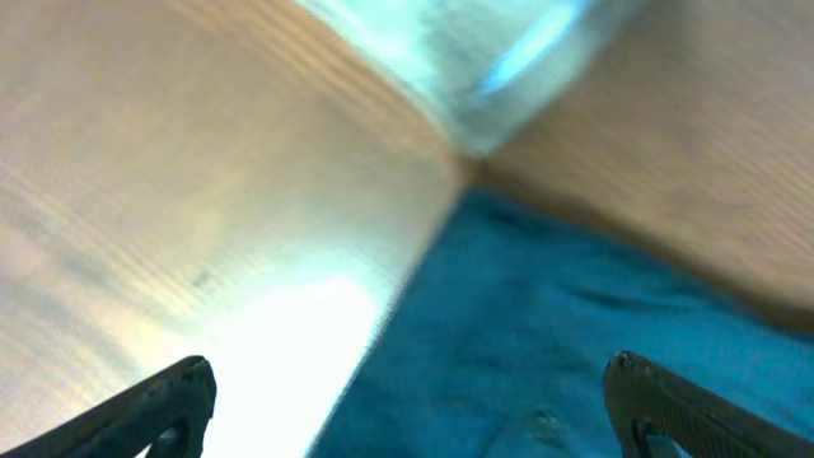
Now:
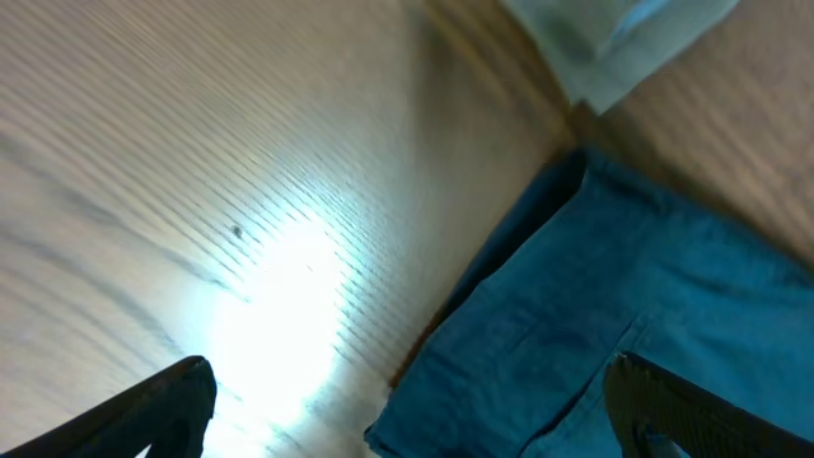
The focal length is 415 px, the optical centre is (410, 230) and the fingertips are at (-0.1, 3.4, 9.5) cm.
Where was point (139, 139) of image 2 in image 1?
[130, 206]
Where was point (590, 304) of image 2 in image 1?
[497, 327]
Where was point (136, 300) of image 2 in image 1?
[118, 341]
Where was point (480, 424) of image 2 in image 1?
[414, 453]
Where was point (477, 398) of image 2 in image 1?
[410, 429]
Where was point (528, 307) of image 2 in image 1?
[438, 332]
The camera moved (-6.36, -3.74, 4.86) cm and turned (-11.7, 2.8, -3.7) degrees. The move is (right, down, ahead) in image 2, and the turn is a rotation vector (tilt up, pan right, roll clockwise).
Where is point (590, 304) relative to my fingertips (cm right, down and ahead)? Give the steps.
In image 1: (497, 327)
Lens distortion: small
Without the rotation = (497, 327) rotated by (11.7, -2.8, 3.7) degrees = (470, 245)
Shift in x = 470 - 590 = -120 px
Pixels from centre = 470 - 410 = 60 px
Depth = (focal length * move right - pixels from centre * move ahead) / shift = (415 * (-6.36) - 60 * 4.86) / (-120) = (-2639.4 - 291.6) / (-120) = -2931 / (-120) = 24.4 cm
Right of the camera = (x - centre x) * depth / focal length = (590 - 410) * 24.4 / 415 = 10.6 cm
Down from the camera = (y - centre y) * depth / focal length = (304 - 230) * 24.4 / 415 = 4.4 cm
Offset = (right, down, depth) - fingertips = (10.6, 4.4, 24.4) - (-0.1, 3.4, 9.5) = (10.7, 1.0, 14.9) cm
Is that point where the fingertips would close? no
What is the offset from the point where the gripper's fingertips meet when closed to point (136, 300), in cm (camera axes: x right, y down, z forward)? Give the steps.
In image 1: (118, 341)
Lens distortion: small
Without the rotation = (118, 341) rotated by (11.7, -2.8, 3.7) degrees = (92, 237)
Shift in y = 237 - 300 = -63 px
Pixels from centre = 237 - 230 = 7 px
Depth = (focal length * move down - pixels from centre * move ahead) / shift = (415 * (-3.74) - 7 * 4.86) / (-63) = (-1552.1 - 34.02) / (-63) = -1586.12 / (-63) = 25.2 cm
Right of the camera: about -16.9 cm
Down from the camera: about 4.3 cm
Offset = (right, down, depth) - fingertips = (-16.9, 4.3, 25.2) - (-0.1, 3.4, 9.5) = (-16.8, 0.9, 15.7) cm
Is that point where the fingertips would close? no
